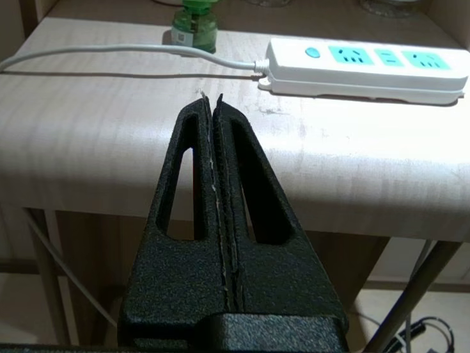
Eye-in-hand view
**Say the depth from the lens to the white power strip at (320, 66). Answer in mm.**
Close to 311 mm.

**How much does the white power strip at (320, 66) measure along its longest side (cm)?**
Probably 15.0 cm.

